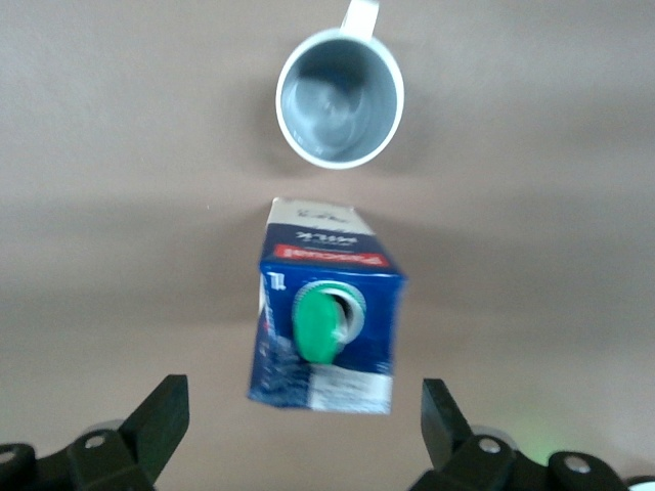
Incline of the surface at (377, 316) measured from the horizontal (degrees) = 5
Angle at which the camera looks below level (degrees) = 74
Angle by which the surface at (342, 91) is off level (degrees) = 5
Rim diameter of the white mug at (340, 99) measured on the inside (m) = 0.077
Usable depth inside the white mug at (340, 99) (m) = 0.094
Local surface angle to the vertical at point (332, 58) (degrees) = 8
